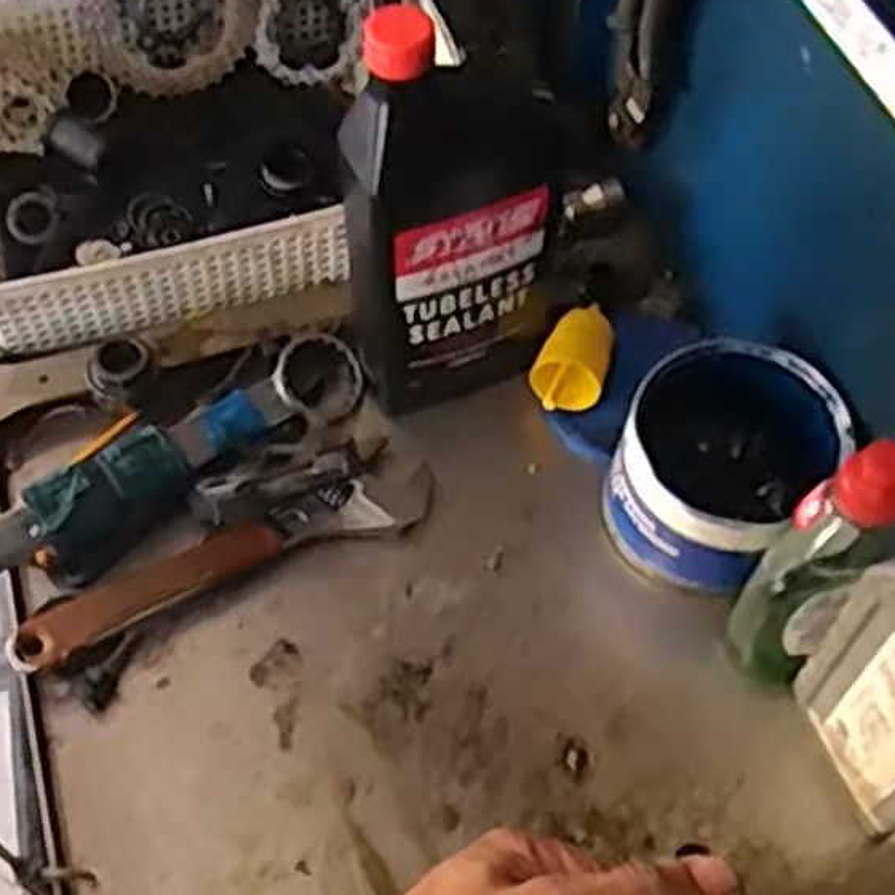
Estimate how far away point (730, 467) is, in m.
0.569
